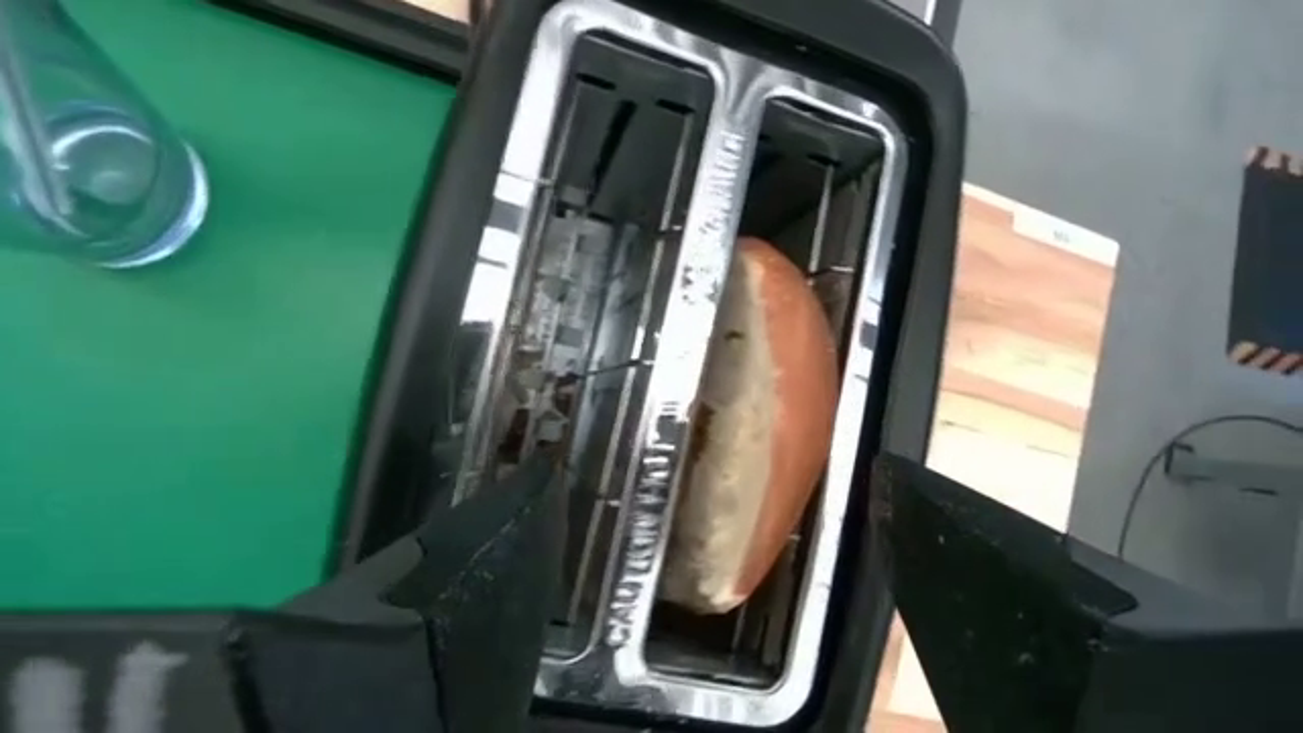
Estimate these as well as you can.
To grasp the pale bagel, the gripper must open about 1.2 inches.
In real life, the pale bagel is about 3.2 inches long.
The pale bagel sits 5.9 inches from the camera.
